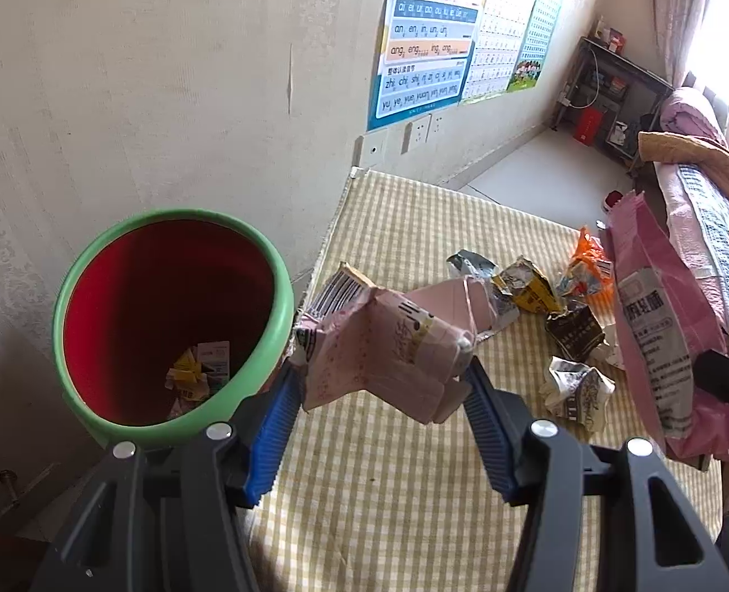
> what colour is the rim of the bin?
green
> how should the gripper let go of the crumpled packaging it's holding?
move it over the bin, then open the jaws
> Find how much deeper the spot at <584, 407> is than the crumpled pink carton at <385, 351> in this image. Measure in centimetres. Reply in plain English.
By about 12.2 centimetres.
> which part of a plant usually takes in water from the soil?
the roots
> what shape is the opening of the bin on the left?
it's round, looking a bit oval from this angle.
